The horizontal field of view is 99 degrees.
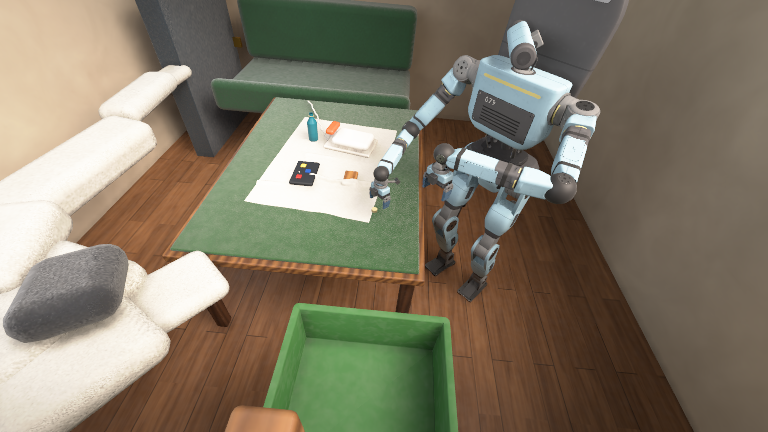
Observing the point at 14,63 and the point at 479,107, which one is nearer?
the point at 479,107

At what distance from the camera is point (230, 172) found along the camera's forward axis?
198.2cm

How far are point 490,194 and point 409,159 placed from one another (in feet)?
4.481

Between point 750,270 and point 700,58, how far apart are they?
1.312 metres

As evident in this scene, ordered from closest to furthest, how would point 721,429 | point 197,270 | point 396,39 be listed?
1. point 197,270
2. point 721,429
3. point 396,39

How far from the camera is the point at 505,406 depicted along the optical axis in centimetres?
187.9

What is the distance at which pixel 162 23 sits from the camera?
250.9 cm

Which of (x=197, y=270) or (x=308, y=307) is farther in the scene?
(x=197, y=270)

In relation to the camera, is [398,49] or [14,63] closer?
[14,63]

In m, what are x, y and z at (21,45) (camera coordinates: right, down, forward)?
(-2.234, -1.051, 2.022)

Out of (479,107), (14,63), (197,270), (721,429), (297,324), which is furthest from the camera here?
(14,63)

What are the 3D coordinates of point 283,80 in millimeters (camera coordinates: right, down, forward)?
(-939, -1267, 3066)

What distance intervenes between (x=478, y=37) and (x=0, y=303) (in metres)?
4.085

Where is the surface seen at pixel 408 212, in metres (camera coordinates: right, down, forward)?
(0.137, -0.020, 1.831)

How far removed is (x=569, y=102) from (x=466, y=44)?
9.142ft

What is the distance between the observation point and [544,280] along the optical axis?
2529 mm

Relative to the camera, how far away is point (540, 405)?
189.5 centimetres

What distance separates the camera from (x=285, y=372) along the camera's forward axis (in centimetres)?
107.3

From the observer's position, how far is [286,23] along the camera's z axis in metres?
3.128

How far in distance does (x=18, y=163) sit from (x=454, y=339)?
9.811ft

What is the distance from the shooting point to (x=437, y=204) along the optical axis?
3076 mm

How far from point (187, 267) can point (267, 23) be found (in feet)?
8.813

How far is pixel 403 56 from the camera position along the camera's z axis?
3259 millimetres
